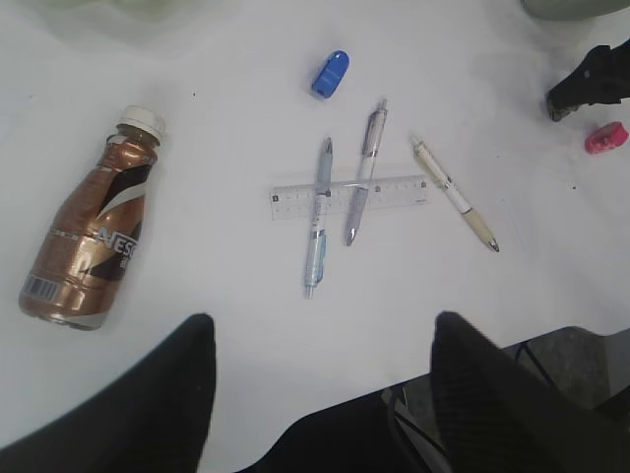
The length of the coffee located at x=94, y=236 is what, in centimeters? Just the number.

16.3

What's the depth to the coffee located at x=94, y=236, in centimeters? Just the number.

32.9

